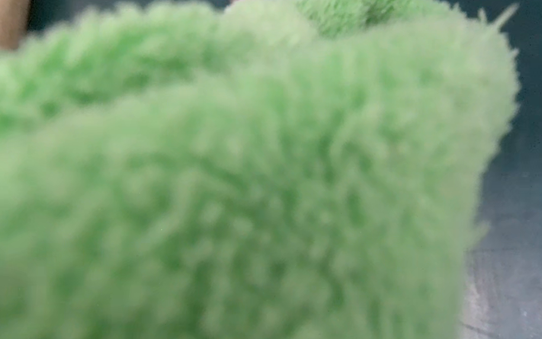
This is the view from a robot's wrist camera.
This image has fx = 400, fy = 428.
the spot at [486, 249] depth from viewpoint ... 15.5 centimeters
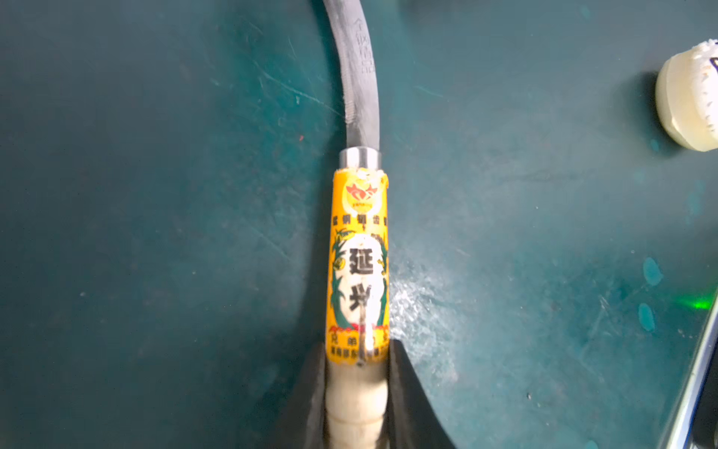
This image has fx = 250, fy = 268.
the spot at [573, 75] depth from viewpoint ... 15.8 centimeters
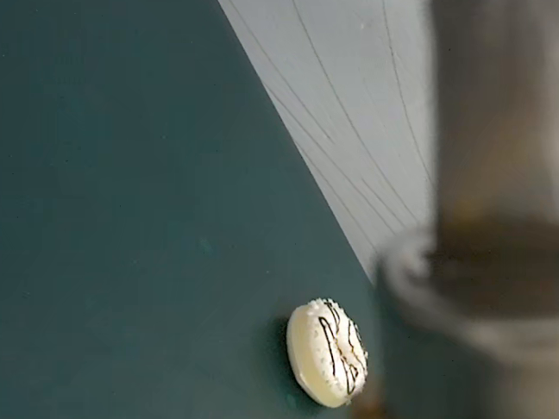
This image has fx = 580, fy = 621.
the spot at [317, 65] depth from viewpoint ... 57.5 centimeters
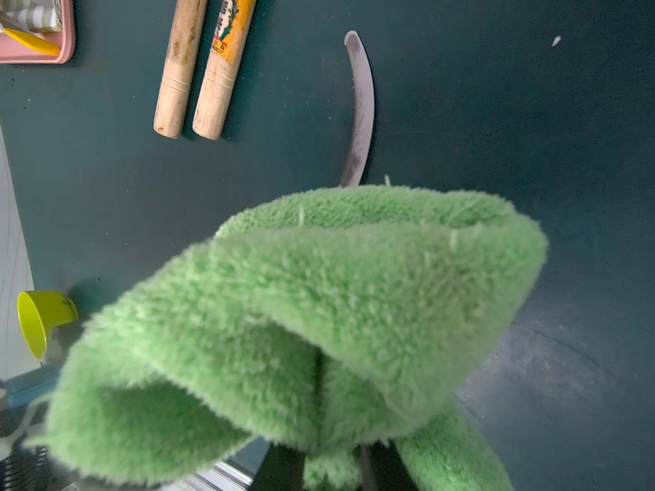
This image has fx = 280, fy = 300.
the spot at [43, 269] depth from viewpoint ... 53.7 centimeters
